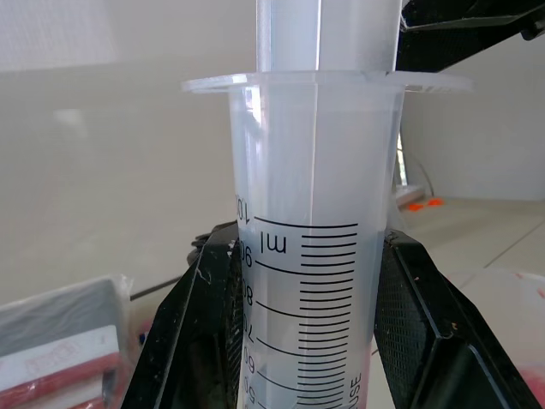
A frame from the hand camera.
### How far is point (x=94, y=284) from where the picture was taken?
47.6 centimetres

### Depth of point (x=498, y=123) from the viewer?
76.3 centimetres

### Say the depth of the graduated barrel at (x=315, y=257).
7.3 centimetres

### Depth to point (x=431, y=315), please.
6.0 centimetres

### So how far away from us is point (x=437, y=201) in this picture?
75.5 centimetres

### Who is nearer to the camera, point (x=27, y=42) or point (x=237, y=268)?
Point (x=237, y=268)

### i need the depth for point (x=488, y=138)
78.0 centimetres

